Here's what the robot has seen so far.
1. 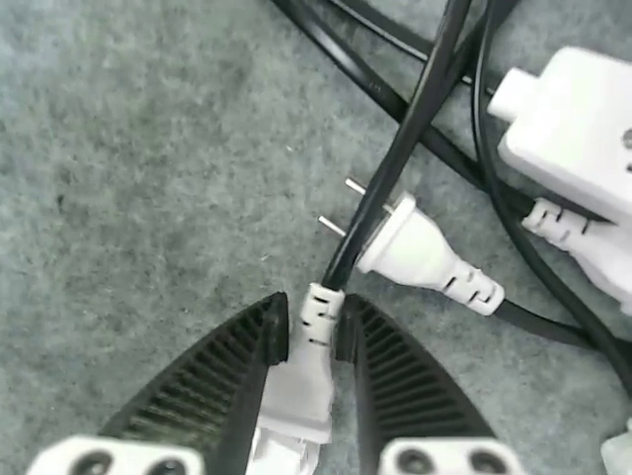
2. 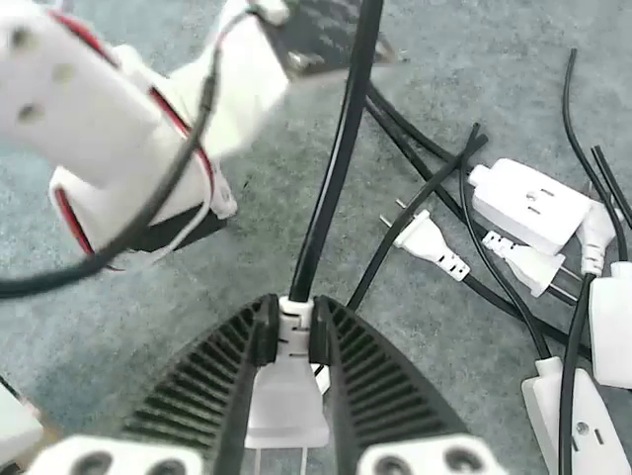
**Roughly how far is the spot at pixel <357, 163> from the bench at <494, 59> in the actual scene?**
approximately 0.105 meters

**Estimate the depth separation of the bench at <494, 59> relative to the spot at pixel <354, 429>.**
approximately 0.184 meters

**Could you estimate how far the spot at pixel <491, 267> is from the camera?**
approximately 0.233 meters

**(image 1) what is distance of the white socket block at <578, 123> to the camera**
approximately 0.105 meters

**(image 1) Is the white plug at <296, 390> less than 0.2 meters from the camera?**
yep

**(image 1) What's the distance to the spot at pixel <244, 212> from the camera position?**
approximately 0.133 meters

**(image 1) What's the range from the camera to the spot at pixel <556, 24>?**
approximately 0.121 meters

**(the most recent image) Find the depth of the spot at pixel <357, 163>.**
approximately 0.256 meters

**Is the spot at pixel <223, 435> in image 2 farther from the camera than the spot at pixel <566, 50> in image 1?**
nope

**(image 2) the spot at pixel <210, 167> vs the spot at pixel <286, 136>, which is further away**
the spot at pixel <286, 136>

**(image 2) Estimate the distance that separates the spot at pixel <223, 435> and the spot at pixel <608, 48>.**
approximately 0.306 meters

